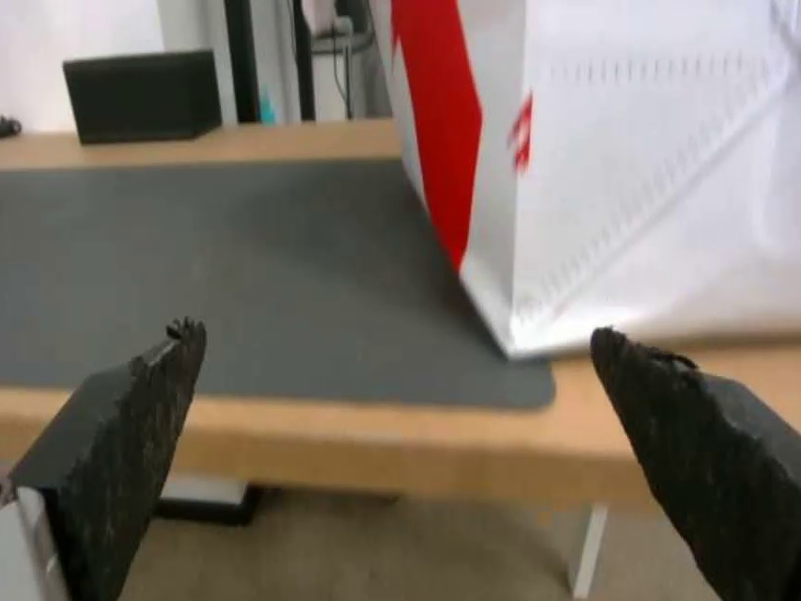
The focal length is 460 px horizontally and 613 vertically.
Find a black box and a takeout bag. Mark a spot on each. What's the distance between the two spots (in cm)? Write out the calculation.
Black box: pixel (141, 97), depth ≈ 71.7 cm
Takeout bag: pixel (605, 151), depth ≈ 19.4 cm
Offset across the image ≈ 50.4 cm
Depth offset = 71.7 − 19.4 = 52.3 cm
Distance = √(offset across the image² + depth offset²) = √(50.4² + 52.3²) = 72.6 cm
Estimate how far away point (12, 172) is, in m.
0.62
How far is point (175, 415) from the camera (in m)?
0.11
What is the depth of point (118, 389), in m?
0.09
